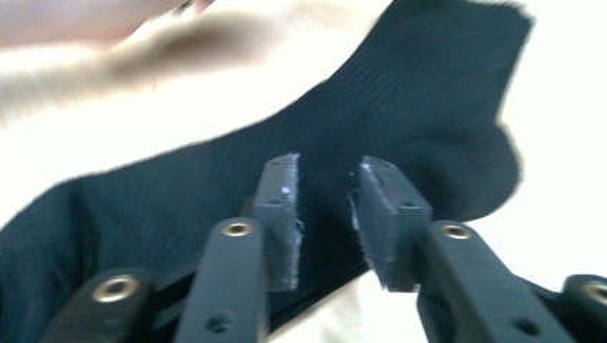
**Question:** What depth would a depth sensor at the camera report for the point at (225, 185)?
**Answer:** approx. 12.5cm

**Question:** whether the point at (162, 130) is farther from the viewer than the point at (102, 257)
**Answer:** yes

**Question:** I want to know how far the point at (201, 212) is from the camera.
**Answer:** approx. 11.7cm

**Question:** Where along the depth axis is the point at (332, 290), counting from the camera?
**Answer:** approx. 9.7cm

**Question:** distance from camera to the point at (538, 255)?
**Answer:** approx. 10.0cm

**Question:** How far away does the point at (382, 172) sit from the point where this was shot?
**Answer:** approx. 9.0cm

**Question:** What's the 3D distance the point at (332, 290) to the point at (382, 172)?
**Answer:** approx. 4.0cm

